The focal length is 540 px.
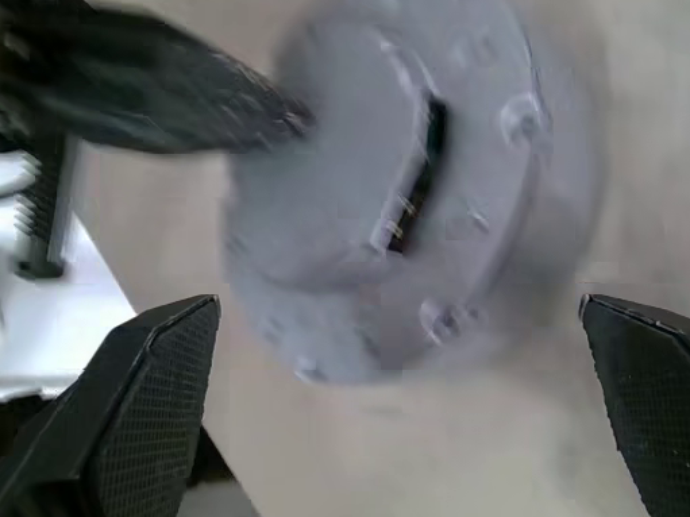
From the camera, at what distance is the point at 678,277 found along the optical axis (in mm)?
94

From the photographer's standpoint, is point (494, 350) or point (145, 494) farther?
point (494, 350)

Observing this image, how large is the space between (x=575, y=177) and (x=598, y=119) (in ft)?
0.041

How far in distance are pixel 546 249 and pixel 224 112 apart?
0.071 metres

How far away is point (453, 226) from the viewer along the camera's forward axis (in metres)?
0.102

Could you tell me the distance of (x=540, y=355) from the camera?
0.353ft

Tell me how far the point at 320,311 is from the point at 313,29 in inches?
2.59

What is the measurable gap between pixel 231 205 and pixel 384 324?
0.054 m

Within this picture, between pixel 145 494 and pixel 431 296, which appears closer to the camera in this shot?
pixel 145 494

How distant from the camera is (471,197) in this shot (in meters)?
0.100

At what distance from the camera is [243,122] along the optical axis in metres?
0.110

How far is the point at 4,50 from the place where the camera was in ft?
0.384

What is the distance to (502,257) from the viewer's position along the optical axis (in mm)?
98

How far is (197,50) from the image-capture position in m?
0.113

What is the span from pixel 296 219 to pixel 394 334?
35 millimetres

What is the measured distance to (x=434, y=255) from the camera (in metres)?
0.103

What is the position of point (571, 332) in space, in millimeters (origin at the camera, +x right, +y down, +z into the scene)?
(45, 15, 104)

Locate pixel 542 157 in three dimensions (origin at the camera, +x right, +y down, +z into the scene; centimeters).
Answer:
(3.7, -1.9, 9.9)

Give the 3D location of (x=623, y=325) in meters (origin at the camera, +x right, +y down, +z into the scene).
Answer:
(0.045, 0.011, 0.084)

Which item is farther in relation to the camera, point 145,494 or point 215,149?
point 215,149

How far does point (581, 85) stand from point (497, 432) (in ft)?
0.244
